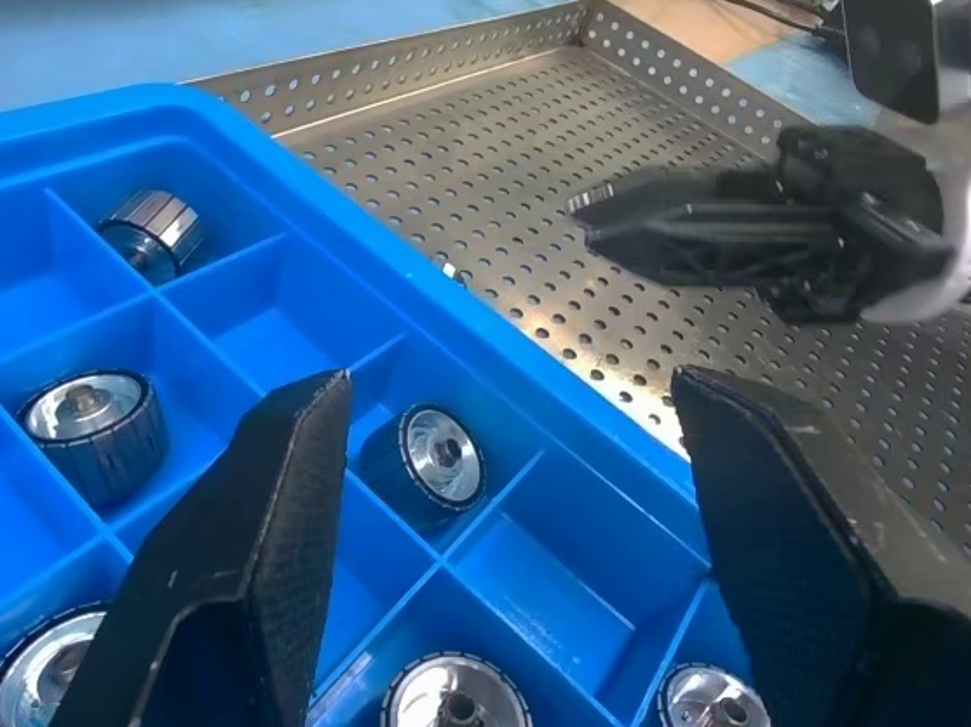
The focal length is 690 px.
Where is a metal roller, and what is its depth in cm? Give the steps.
Position in the image: (98, 426)
Edges: (64, 381), (148, 476)
Apparent size = √((148 − 64)² + (476 − 381)²) = 127 px
Actual size ≈ 3.5 cm
Distance from the camera = focal length × actual size ÷ apparent size = 690 × 3.5 ÷ 127 = 19.0 cm
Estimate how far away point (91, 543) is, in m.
0.15
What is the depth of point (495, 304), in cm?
30.5
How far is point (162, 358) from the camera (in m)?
0.21
